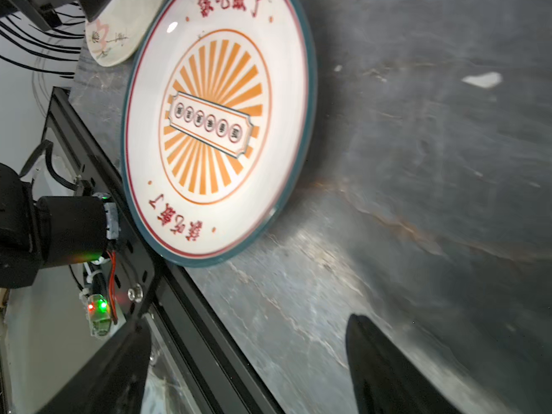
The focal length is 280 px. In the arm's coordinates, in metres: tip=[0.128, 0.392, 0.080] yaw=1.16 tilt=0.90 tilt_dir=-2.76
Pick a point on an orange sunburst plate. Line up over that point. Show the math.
Orange sunburst plate: pixel (214, 112)
Spot straight below the gripper: (339, 287)
Error right in the image: about -0.092 m
Error up in the image: about 0.105 m
Image right, in the arm's axes = (cos(yaw), sin(yaw)) = (cos(1.16), sin(1.16)) = (0.399, 0.917)
Image up, in the arm's axes = (-sin(yaw), cos(yaw)) = (-0.917, 0.399)
Move = error right * image right + error up * image up = -0.092 * (0.399, 0.917) + 0.105 * (-0.917, 0.399) = (-0.133, -0.042) m
Goal = tip + move = (0.128, 0.392) + (-0.133, -0.042) = (-0.005, 0.350) m
Distance to move = sqrt((-0.133)^2 + (-0.042)^2) = 0.139 m
Lined up before the move (within 0.02 m)? 0.139 >= 0.02, so no
